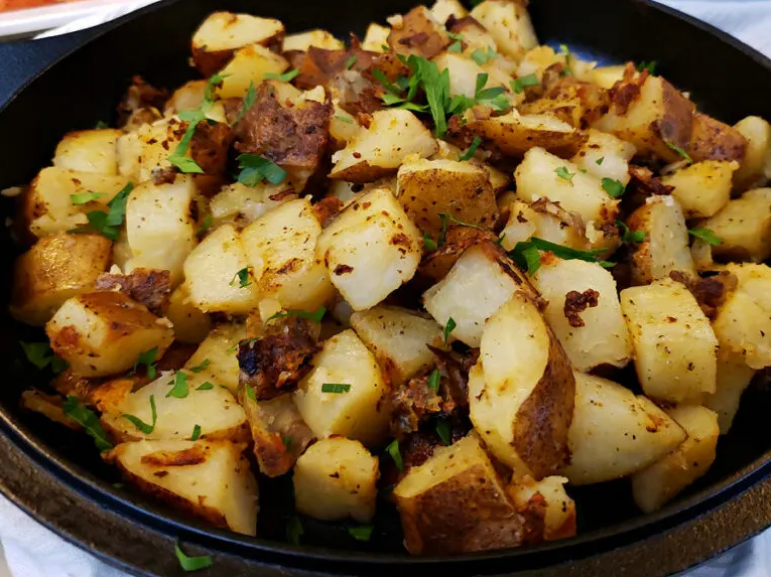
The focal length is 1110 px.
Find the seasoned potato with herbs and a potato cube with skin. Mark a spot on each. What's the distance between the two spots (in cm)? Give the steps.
Seasoned potato with herbs: pixel (195, 478), depth: about 22.1 cm
Potato cube with skin: pixel (523, 391), depth: about 21.9 cm
Offset in the image plane: about 6.8 cm
Depth offset = 22.1 - 21.9 = 0.2 cm
Straight-line distance = sqrt(offset in the image plane^2 + depth offset^2) = sqrt(6.8^2 + 0.2^2) = 6.8 cm
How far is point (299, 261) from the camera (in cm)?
25.6
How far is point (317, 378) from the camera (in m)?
0.24
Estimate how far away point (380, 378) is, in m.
0.24
